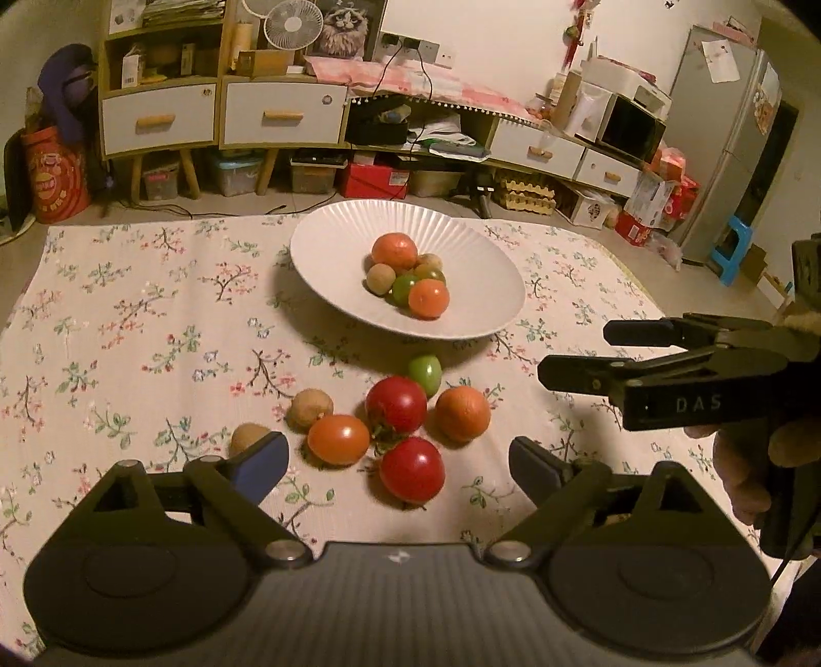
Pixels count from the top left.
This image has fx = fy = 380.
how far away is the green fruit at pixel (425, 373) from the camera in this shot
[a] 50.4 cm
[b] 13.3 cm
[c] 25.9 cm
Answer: [c]
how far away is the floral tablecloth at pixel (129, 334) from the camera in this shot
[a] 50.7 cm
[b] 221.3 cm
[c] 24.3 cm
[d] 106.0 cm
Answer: [c]
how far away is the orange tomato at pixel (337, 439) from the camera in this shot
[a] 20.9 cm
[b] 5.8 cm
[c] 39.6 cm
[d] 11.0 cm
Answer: [a]
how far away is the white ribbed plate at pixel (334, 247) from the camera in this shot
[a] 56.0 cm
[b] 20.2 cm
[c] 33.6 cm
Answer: [c]
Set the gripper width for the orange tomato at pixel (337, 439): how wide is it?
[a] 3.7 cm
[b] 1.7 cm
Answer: [a]
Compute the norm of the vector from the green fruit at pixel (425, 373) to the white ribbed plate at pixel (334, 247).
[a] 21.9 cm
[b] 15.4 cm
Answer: [b]
